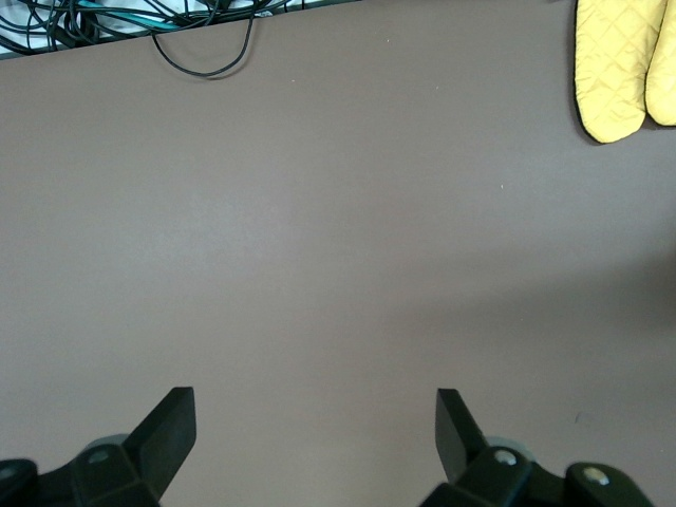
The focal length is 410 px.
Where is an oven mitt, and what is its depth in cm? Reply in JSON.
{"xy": [616, 31], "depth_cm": 59.6}
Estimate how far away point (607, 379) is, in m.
0.63
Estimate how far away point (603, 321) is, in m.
0.63
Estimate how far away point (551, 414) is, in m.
0.64
